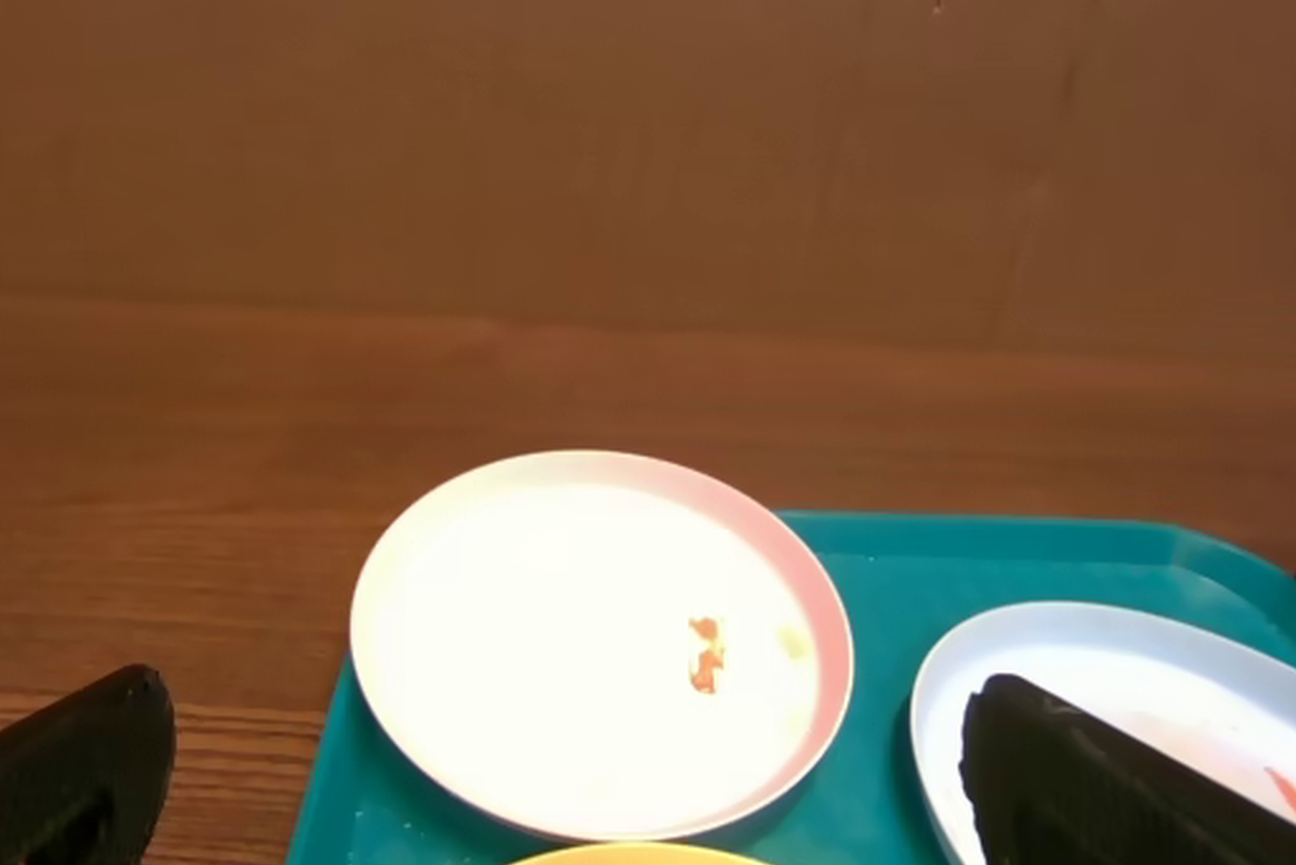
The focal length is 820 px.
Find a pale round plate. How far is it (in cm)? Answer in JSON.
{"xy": [586, 573], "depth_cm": 35.3}
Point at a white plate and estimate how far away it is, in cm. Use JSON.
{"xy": [1176, 684], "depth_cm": 32.1}
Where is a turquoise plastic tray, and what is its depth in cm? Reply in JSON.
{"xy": [924, 571], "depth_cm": 38.3}
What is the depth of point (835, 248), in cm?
59.3
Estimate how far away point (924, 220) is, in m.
0.58
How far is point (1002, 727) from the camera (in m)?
0.09
